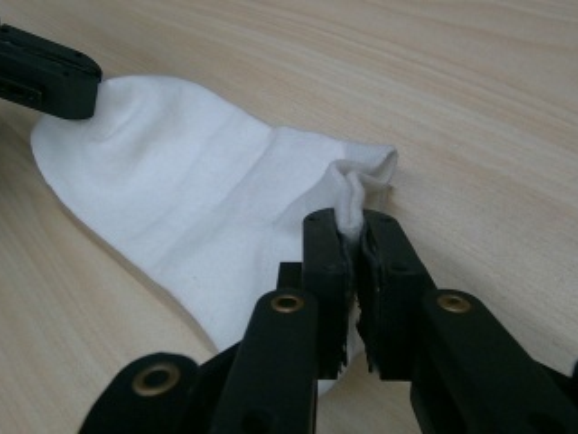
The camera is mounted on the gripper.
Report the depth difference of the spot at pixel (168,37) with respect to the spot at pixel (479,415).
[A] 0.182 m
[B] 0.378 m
[A]
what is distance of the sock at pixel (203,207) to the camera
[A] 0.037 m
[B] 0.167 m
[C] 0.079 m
[B]
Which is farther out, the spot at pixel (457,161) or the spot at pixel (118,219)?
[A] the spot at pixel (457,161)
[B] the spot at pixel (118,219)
[B]
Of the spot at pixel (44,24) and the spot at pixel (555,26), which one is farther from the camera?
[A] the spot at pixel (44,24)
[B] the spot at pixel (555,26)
[A]
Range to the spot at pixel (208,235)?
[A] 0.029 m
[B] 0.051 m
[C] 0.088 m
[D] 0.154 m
[D]
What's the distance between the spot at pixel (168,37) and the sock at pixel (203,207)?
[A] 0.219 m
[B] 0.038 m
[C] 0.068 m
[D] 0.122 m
[D]
